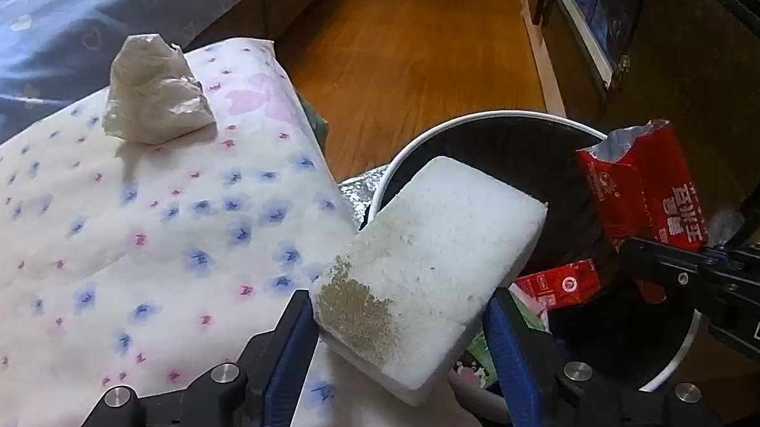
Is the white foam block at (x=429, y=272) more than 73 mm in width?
Nope
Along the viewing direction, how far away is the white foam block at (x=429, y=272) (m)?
0.112 m
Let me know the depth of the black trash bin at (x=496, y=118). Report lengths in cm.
25.0 cm
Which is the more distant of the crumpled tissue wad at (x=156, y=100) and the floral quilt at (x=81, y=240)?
The crumpled tissue wad
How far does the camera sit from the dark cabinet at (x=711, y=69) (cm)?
25.9 cm
